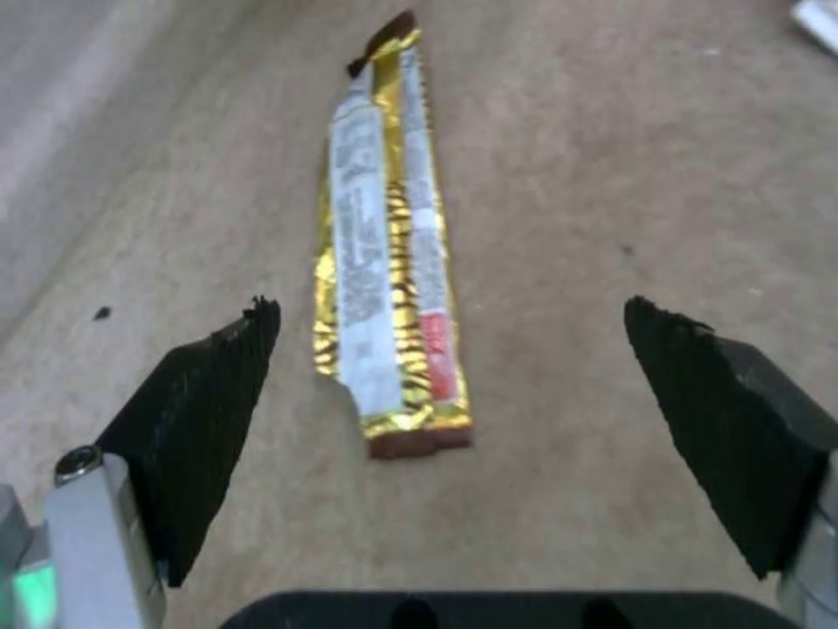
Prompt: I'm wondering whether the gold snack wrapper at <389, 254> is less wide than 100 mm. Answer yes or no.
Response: yes

